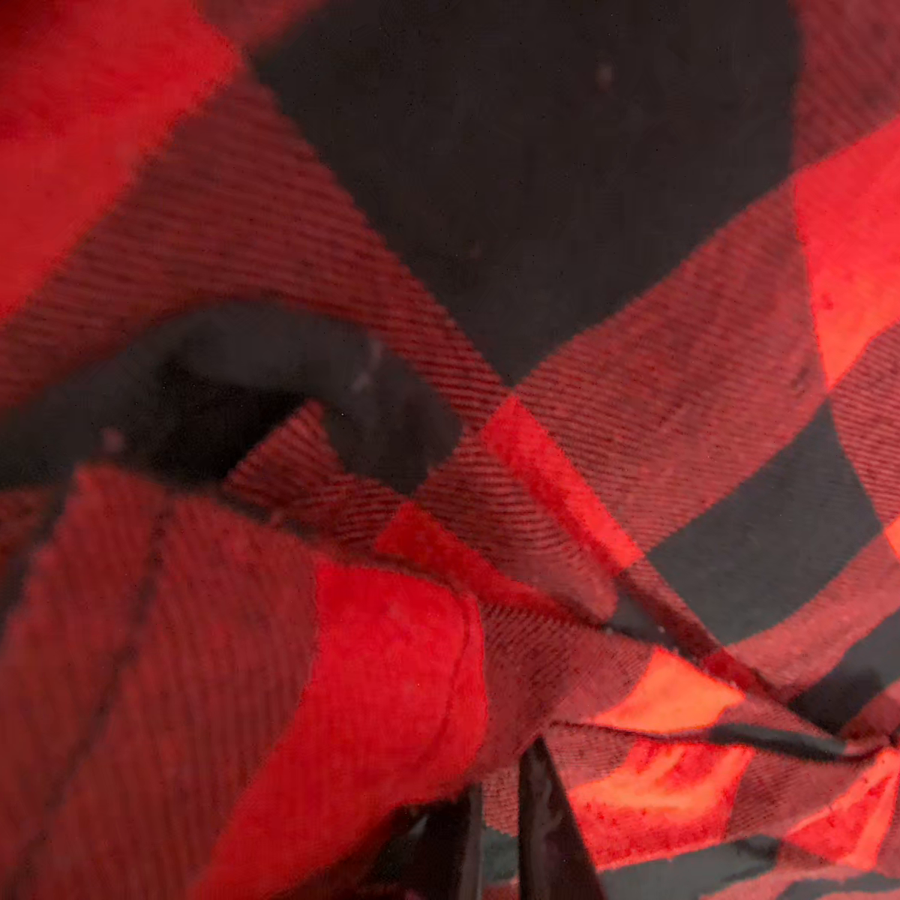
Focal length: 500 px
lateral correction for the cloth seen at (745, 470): Right: 4cm.
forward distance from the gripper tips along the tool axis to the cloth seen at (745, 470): 1cm.
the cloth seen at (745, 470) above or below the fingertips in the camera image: Above.
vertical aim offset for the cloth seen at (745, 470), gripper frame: Up: 5cm.
